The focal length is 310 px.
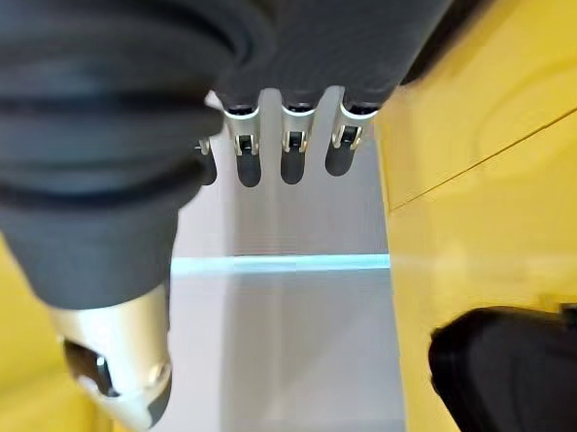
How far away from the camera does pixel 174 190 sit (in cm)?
6.5

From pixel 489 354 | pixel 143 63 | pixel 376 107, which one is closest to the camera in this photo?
pixel 143 63

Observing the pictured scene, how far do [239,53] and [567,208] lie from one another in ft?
0.863

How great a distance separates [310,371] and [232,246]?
1.062ft

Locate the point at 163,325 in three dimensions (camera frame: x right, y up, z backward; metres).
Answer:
(-0.037, -0.032, -0.088)

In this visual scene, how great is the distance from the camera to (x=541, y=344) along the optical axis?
0.769ft

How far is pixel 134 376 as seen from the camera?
0.281 ft

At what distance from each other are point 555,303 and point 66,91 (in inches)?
12.08

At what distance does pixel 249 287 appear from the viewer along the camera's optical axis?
26.73 inches

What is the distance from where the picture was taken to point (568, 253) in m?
0.220

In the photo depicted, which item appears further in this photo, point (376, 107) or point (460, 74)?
point (460, 74)

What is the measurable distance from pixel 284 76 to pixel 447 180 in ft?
1.103

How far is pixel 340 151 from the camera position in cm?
17.3

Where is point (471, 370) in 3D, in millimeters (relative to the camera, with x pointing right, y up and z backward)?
(188, -159, -314)

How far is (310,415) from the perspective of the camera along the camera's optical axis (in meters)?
0.634

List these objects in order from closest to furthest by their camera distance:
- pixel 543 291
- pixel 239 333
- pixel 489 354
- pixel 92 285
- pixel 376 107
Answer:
pixel 92 285
pixel 376 107
pixel 543 291
pixel 489 354
pixel 239 333

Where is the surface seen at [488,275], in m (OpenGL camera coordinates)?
(0.192, -0.058, -0.300)

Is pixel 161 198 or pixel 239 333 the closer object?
pixel 161 198

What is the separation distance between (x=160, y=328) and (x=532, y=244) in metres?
0.284

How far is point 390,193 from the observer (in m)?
0.508

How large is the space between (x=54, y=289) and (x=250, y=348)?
0.645 m

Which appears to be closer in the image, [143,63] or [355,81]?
[143,63]

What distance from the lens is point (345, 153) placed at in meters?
0.175
